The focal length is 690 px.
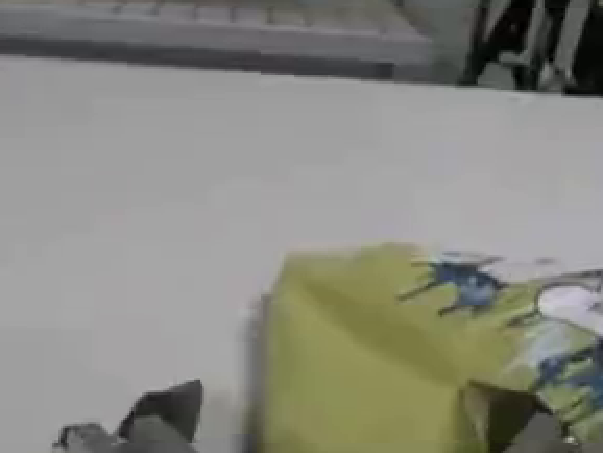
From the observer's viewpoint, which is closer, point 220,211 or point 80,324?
point 80,324

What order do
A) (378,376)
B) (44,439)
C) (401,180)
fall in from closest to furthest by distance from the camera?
(44,439)
(378,376)
(401,180)

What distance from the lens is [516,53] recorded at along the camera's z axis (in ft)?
4.011

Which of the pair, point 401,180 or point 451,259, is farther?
point 401,180

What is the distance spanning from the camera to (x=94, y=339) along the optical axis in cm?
25.4

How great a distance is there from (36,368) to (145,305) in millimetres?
52

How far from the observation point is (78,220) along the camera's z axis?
33.1cm

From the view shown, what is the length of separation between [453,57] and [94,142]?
68.1 cm

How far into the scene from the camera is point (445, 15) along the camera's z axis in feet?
3.321

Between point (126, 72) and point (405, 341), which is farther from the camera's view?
point (126, 72)

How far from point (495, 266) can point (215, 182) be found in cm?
16.0

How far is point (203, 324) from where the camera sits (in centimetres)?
26.9

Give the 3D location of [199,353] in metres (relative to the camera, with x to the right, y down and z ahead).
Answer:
(-0.038, 0.047, 0.253)

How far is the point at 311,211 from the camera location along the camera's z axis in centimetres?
36.7

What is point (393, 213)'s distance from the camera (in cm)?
37.5

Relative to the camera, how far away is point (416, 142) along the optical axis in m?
0.473

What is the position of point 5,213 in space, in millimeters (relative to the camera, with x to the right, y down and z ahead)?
(-143, -6, 330)

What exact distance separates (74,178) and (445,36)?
2.482 feet

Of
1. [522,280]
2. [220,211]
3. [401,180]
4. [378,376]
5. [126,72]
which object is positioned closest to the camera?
[378,376]

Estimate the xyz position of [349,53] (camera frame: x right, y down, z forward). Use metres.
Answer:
(0.070, -0.252, 1.006)

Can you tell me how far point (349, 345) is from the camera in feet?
0.852

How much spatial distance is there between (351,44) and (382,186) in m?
0.648

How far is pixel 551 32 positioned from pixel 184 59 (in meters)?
0.622
